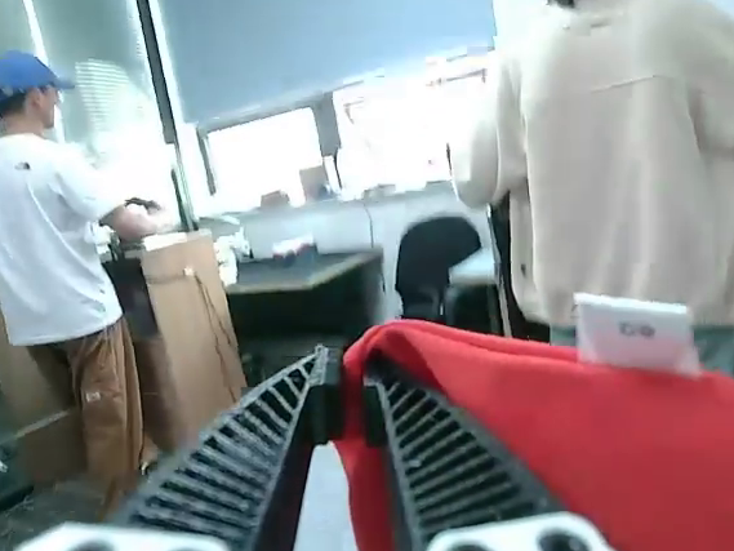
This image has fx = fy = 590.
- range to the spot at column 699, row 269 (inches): 36.8
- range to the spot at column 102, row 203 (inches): 64.9
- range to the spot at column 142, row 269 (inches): 75.1
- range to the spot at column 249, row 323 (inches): 98.8
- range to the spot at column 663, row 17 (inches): 34.9
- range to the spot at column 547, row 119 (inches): 39.6
